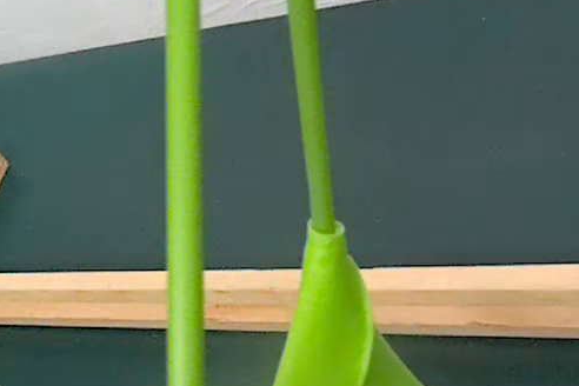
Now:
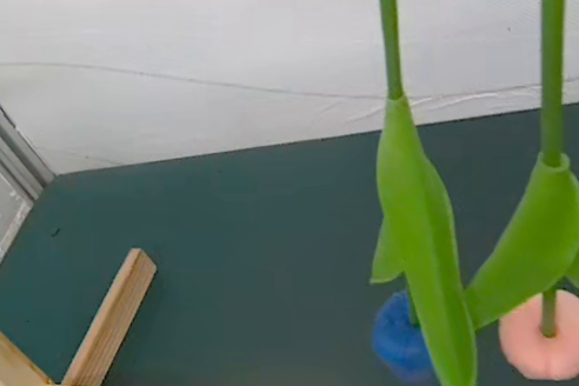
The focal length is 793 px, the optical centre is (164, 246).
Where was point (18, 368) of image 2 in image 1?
out of view
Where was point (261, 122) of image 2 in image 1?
[110, 21]
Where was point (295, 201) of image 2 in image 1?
[142, 95]
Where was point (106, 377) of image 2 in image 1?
out of view
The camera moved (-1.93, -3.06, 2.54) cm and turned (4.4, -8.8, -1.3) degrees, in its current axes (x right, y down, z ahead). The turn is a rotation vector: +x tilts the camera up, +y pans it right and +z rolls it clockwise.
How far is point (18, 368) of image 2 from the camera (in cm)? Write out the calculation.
Same point in image 1: out of view, so can't triangulate
Depth ≈ 52.0 cm
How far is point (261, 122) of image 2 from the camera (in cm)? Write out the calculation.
Same point in image 1: (110, 21)
Lens distortion: small, but non-square pixels can throw off triangulation
Depth ≈ 66.1 cm
